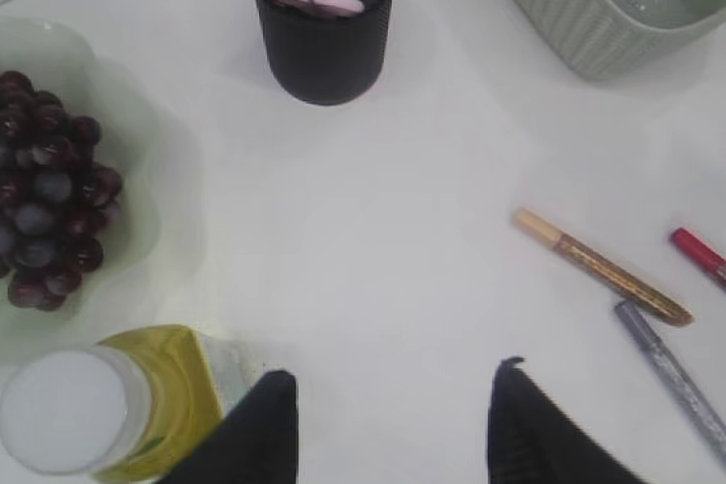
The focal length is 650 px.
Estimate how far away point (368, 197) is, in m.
0.426
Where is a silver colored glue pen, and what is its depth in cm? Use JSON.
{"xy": [675, 378], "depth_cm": 40.4}
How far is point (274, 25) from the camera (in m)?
0.356
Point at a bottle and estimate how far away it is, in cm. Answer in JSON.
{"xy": [120, 408], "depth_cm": 19.4}
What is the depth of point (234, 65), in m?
0.439
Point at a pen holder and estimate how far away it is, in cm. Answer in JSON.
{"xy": [326, 62], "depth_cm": 37.6}
